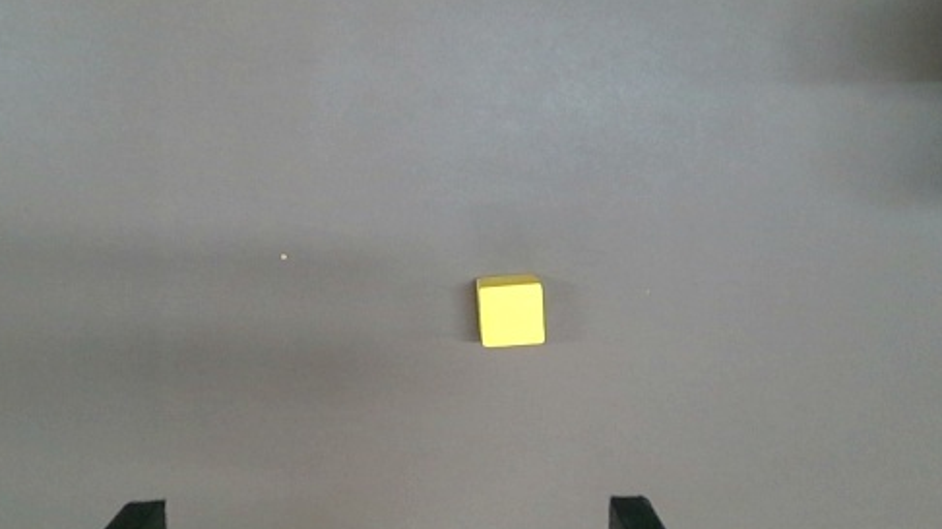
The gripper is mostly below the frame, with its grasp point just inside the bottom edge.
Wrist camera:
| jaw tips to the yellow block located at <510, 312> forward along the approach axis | 43 centimeters |
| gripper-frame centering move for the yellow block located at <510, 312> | 7 centimeters to the right and 5 centimeters down |
